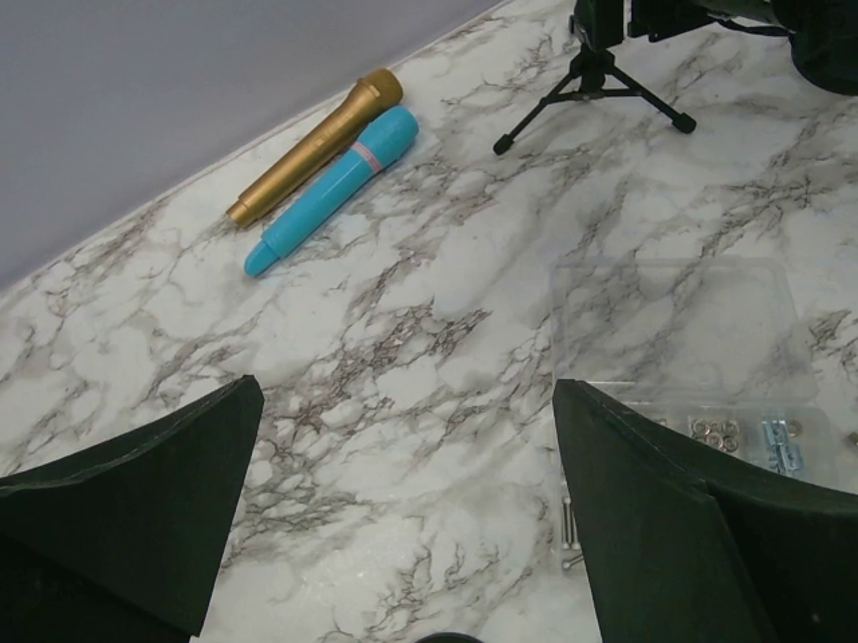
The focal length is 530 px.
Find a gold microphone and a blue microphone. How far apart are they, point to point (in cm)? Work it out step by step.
Gold microphone: pixel (377, 93), depth ≈ 55.2 cm
Blue microphone: pixel (385, 139), depth ≈ 53.7 cm
Difference across the image ≈ 5.6 cm
Depth difference = 55.2 − 53.7 = 1.5 cm
Straight-line distance = √(difference across the image² + depth difference²) = √(5.6² + 1.5²) = 5.8 cm
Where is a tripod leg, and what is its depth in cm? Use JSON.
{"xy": [504, 141], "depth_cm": 54.5}
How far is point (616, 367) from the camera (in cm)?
46.1
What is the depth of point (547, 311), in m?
0.488
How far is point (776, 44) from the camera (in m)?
0.551
